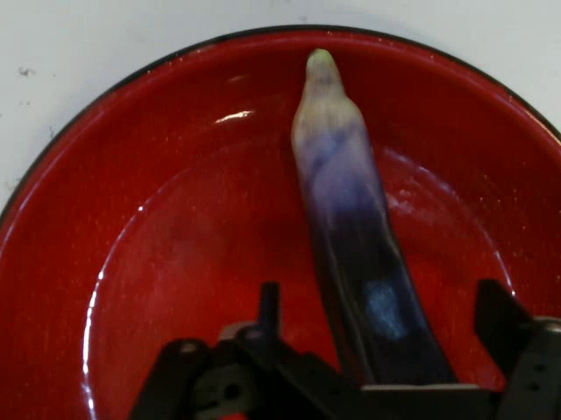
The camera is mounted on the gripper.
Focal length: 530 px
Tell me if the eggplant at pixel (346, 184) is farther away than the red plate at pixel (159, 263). no
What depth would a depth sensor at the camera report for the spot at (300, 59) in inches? 8.1 inches
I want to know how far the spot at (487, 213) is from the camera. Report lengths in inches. 8.9 inches
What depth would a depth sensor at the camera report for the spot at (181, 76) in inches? 7.9 inches
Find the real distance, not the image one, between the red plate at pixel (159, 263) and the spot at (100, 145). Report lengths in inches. 2.1 inches
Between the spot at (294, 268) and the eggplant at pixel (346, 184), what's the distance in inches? 2.0 inches
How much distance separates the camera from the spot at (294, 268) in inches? 8.8 inches
